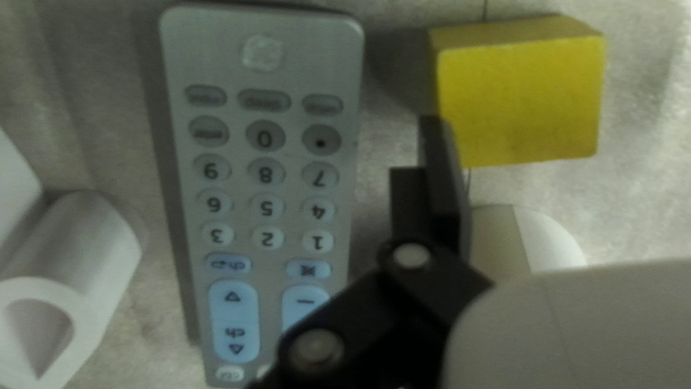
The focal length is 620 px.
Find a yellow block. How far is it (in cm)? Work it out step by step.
Position in the image: (522, 66)
Edges: (437, 98), (602, 83)
Size in pixels = sqrt((602 - 437)**2 + (98 - 83)**2) = 166 px
Physical size ~ 4.0 cm
Depth = focal length * physical size / size in pixels = 620 * 4.0 / 166 = 14.9 cm
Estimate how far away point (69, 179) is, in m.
0.201
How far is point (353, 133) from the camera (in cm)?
16.2
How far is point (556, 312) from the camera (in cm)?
8.0
